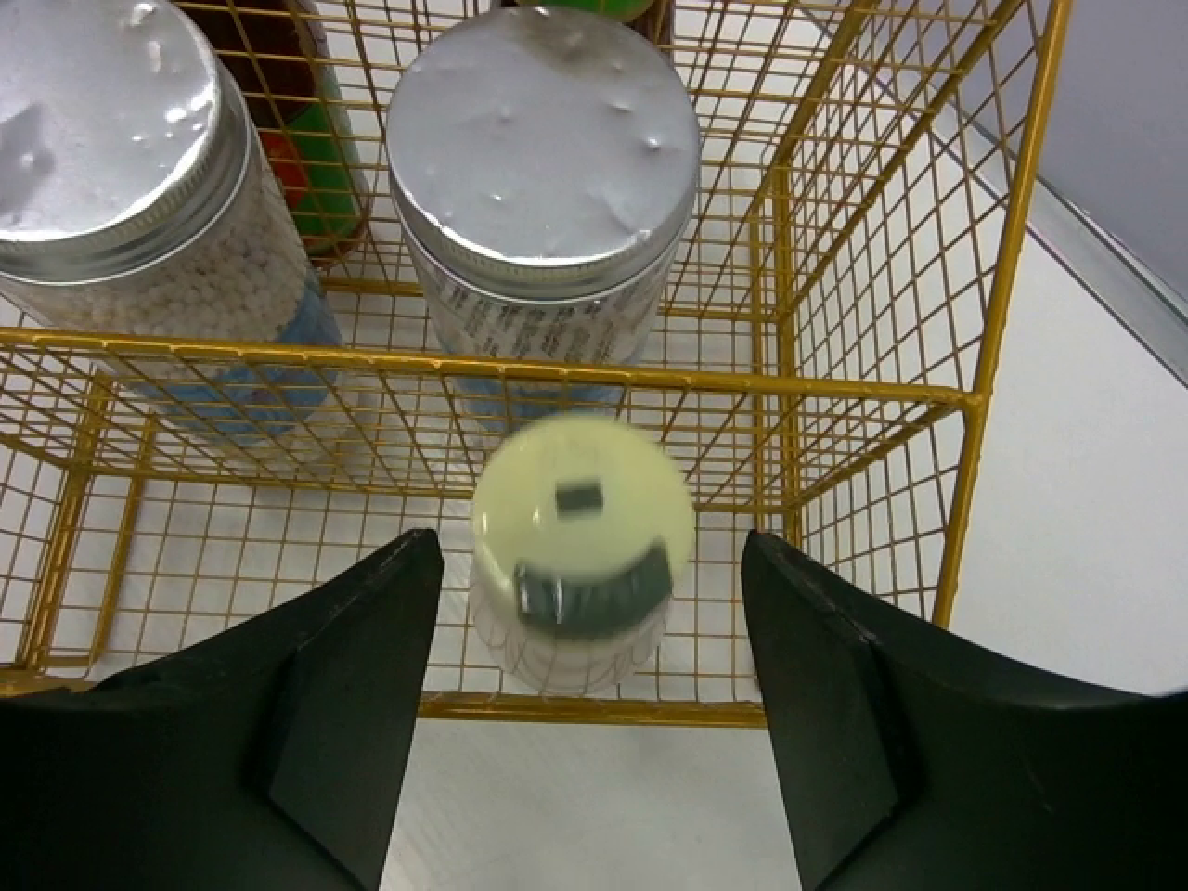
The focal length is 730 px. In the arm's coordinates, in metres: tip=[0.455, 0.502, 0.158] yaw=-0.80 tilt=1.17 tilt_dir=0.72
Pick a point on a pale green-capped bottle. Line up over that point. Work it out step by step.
Pale green-capped bottle: at (581, 542)
Going straight down, the gripper lands at: (587, 544)
Offset right in the image ≈ -0.001 m
Offset up in the image ≈ 0.001 m
Image right, in the arm's axes = (cos(yaw), sin(yaw)) = (cos(-0.80), sin(-0.80)) = (0.697, -0.717)
Image up, in the arm's axes = (-sin(yaw), cos(yaw)) = (0.717, 0.697)
Move = offset right × image right + offset up × image up = -0.001 × (0.697, -0.717) + 0.001 × (0.717, 0.697) = (0.000, 0.001) m
New position = tip + move = (0.455, 0.502) + (0.000, 0.001) = (0.455, 0.503) m
Distance to move = √(0.000² + 0.001²) = 0.001 m
Lined up before moving (within 0.02 m)? 0.001 < 0.02, so yes
